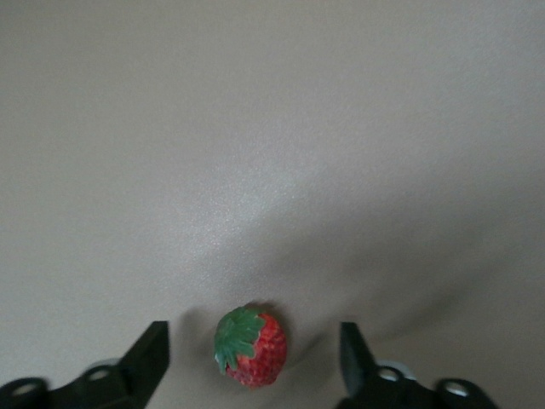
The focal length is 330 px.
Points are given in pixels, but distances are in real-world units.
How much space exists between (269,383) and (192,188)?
0.100 meters

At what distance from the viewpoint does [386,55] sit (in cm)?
16.1

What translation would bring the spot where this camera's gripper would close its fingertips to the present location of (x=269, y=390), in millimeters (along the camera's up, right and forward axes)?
(-25, 8, -7)

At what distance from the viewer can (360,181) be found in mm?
158

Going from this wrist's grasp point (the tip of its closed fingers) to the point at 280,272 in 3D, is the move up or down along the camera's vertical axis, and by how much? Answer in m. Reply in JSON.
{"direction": "up", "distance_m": 0.031}

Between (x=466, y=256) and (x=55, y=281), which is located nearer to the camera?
(x=466, y=256)

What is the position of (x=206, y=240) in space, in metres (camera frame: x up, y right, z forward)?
(-0.016, -0.034, 0.166)

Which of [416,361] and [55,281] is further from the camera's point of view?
[55,281]

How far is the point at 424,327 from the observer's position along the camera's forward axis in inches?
5.96

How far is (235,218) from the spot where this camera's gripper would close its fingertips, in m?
0.058

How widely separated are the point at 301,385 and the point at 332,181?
9.9cm

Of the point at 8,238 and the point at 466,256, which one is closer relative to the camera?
the point at 466,256

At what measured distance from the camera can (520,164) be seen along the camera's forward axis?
0.494ft

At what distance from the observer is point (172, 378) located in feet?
0.536

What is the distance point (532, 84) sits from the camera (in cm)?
15.2

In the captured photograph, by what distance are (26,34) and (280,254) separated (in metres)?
0.188

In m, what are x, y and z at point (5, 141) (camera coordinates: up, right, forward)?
(0.037, -0.150, 0.182)

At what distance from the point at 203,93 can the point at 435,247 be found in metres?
0.137

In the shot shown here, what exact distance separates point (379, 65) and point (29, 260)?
20.9 cm

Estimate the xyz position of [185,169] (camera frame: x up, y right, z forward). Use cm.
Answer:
(2.0, -4.6, 16.9)

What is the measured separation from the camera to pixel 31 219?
0.178 m

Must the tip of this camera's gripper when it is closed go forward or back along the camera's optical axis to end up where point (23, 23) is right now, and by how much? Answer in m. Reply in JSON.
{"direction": "forward", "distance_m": 0.021}

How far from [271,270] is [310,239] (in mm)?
24

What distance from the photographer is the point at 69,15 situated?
0.597 ft

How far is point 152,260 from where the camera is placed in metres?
0.168
